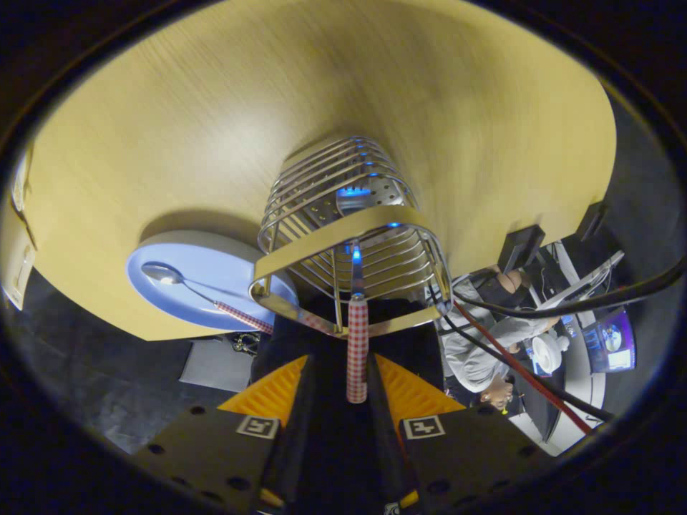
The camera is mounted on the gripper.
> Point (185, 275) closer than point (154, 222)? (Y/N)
N.
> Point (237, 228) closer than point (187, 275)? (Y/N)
Y.
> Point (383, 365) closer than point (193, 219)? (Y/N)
Y.
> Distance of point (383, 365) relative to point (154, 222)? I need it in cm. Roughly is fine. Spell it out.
Twenty-five centimetres.
